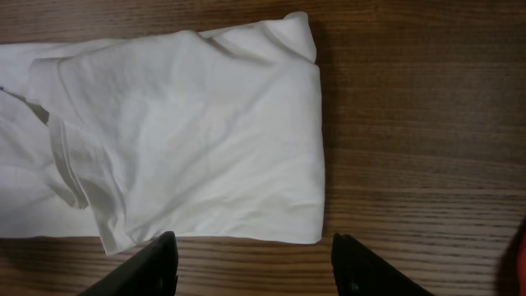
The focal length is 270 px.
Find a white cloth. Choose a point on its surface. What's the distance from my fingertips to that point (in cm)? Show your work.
Where the fingertips would meet: pixel (259, 245), depth: about 9.5 cm
White cloth: pixel (183, 109), depth: about 21.3 cm
Ahead = object depth - fingertip depth = 21.3 - 9.5 = 11.8 cm
Right of the fingertips: about -6.1 cm
Down from the fingertips: about -6.5 cm
Straight-line distance = sqrt(ahead^2 + right^2 + down^2) = sqrt(11.8^2 + (-6.1)^2 + (-6.5)^2) = 14.8 cm
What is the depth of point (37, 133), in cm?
24.2
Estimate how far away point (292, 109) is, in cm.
19.7
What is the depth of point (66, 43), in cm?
22.1
